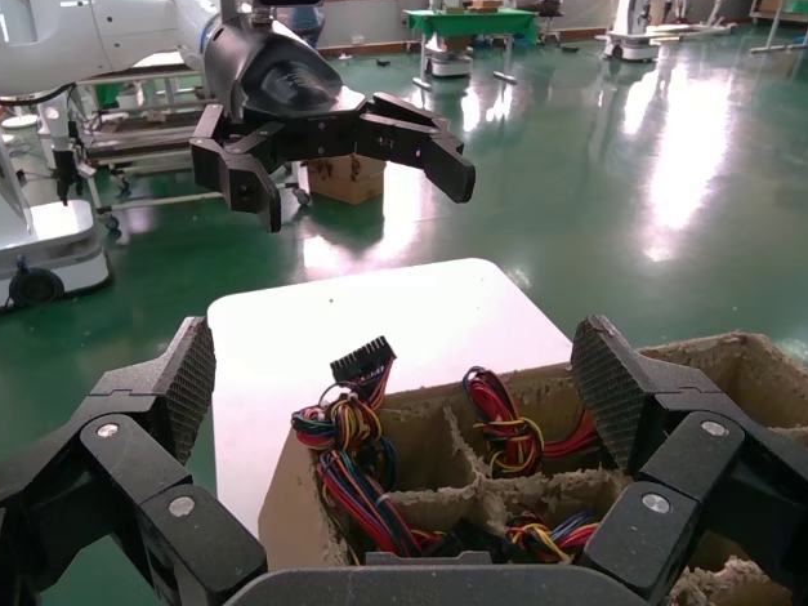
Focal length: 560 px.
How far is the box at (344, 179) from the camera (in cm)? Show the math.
Real span ≈ 42.2 cm
Edge pixels: (308, 179), (383, 179)
Span in pixels = 383 − 308 = 75 px
Distance from the camera = focal length × real span ÷ span in pixels = 560 × 42.2 ÷ 75 = 315.1 cm
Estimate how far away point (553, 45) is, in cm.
709.6
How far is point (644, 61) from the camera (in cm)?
617.5
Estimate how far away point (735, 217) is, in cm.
292.4
